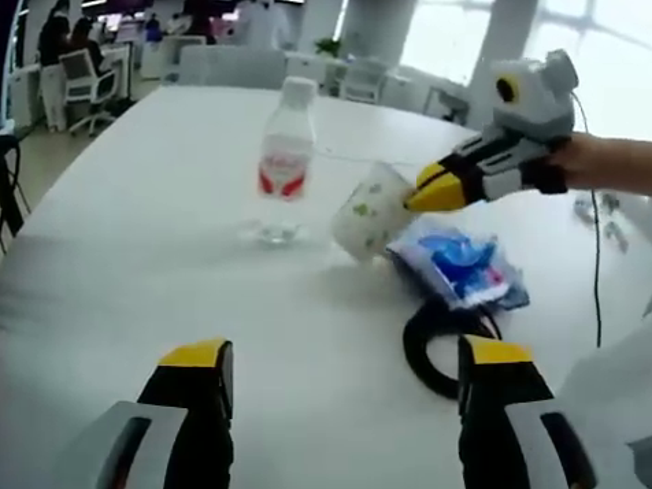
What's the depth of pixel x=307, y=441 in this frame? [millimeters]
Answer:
172 mm.
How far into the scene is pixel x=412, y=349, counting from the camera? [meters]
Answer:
0.244 m.
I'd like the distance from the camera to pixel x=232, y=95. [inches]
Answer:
32.2 in.
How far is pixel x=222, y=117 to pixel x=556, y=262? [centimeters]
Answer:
80.9 cm.
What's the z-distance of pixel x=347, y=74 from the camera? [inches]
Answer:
113.3 in.
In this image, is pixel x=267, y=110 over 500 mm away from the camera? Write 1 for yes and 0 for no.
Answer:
1
